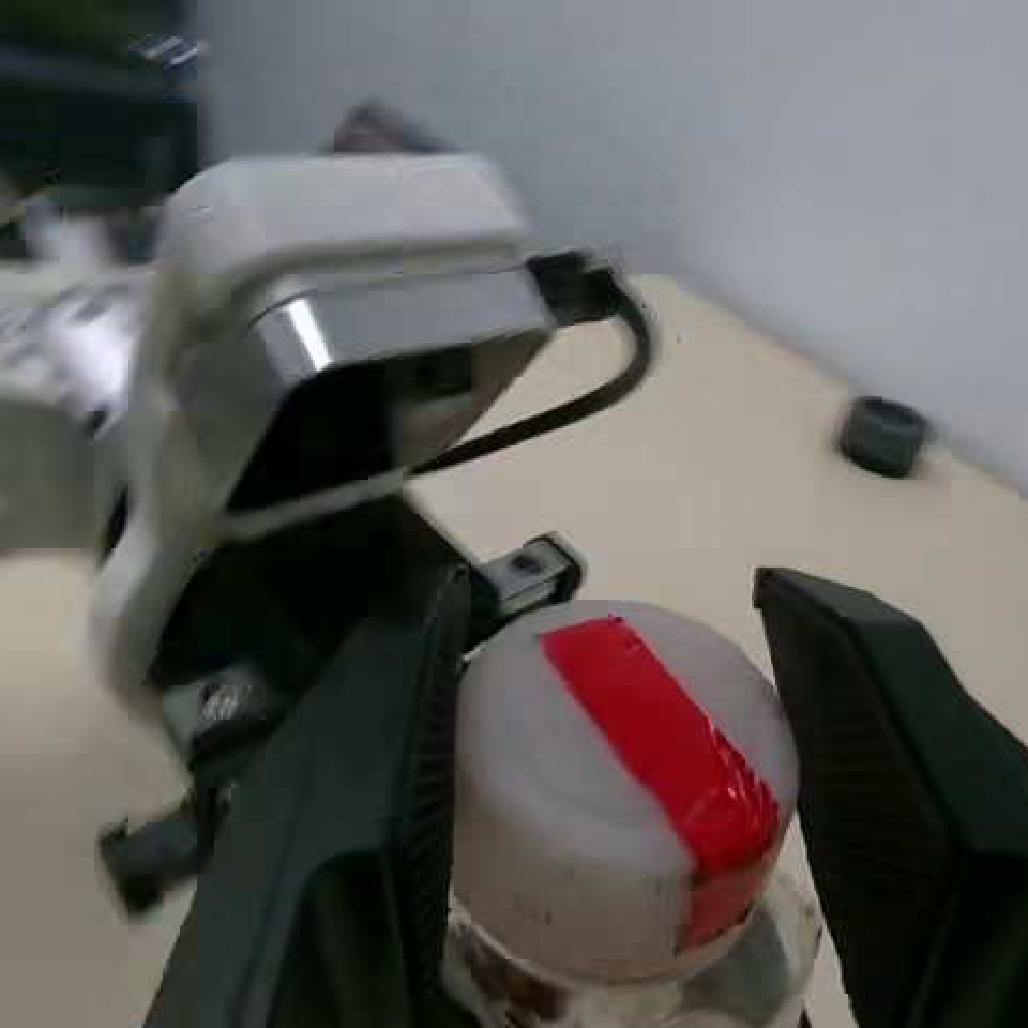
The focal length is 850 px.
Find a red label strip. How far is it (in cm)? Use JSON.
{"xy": [718, 804], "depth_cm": 8.0}
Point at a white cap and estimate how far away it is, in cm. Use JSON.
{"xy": [628, 754], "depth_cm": 8.4}
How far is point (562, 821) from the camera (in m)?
0.08
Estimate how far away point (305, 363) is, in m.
0.10
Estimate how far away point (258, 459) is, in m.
0.11
